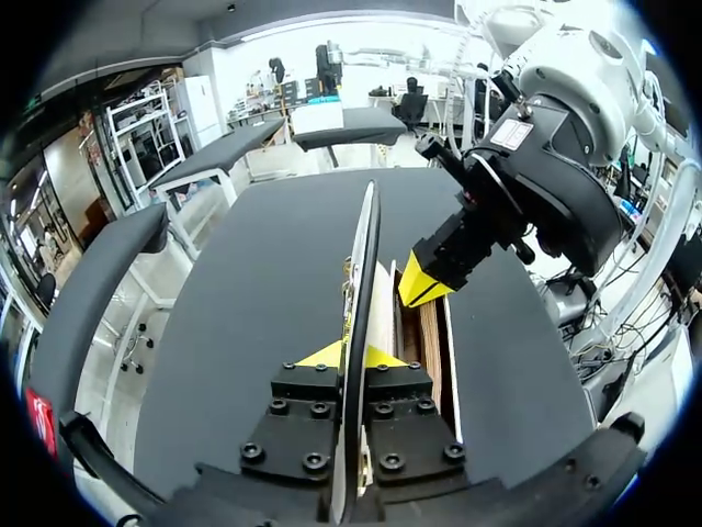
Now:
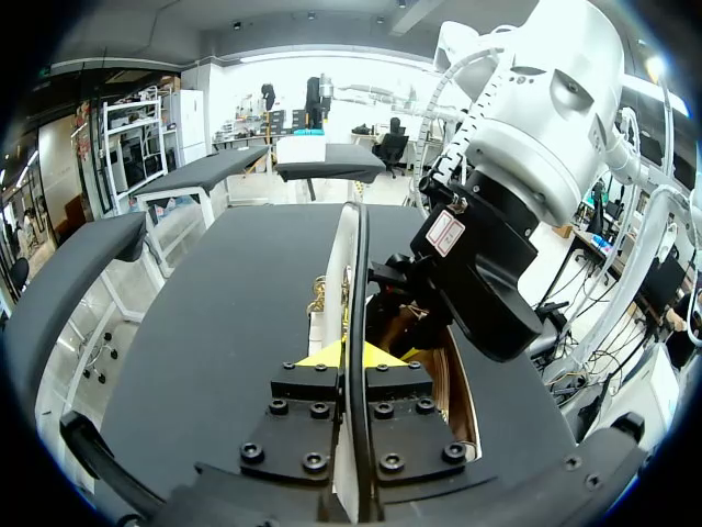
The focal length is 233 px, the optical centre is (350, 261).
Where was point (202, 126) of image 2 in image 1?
[213, 109]
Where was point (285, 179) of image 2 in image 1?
[305, 149]
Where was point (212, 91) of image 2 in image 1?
[218, 74]
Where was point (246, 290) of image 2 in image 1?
[272, 271]
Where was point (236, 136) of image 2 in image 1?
[250, 113]
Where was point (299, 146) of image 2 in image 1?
[315, 115]
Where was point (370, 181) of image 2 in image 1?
[392, 143]
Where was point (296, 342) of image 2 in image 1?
[325, 322]
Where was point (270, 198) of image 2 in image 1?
[292, 168]
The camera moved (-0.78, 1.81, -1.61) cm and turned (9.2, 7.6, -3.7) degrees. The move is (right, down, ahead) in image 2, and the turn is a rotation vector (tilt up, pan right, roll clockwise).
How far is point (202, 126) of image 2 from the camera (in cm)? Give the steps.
Match in image 1: (213, 109)
Lens distortion: too large to triangulate
Depth by eye ≈ 336.8 cm
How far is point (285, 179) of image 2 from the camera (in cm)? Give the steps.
Match in image 1: (305, 149)
Lens distortion: too large to triangulate
Depth by eye ≈ 141.7 cm
